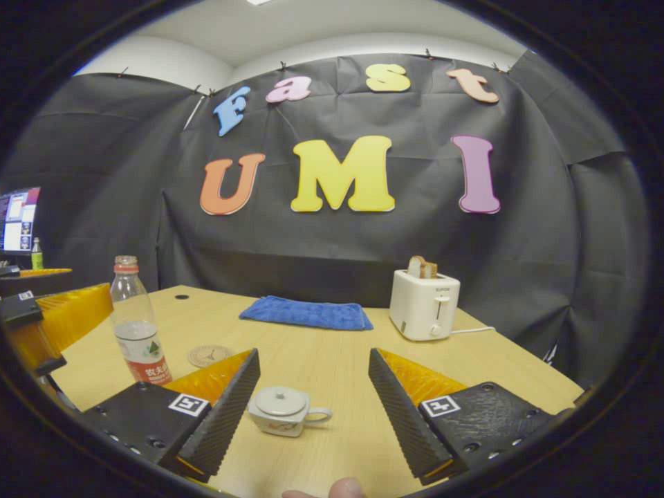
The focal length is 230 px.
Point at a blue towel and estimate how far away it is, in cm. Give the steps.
Position in the image: (342, 317)
Edges: (249, 307), (367, 318)
Size in the image = √((367 − 249)² + (318 − 307)²) = 119 px
Real size ≈ 35.0 cm
Distance from the camera = focal length × real size ÷ size in the image = 230 × 35.0 ÷ 119 = 67.6 cm
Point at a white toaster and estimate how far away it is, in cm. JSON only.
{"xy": [425, 296], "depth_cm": 46.1}
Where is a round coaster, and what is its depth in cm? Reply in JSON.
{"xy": [209, 353], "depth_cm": 38.0}
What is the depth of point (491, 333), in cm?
46.4
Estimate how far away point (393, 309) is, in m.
0.639
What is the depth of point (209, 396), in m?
0.082
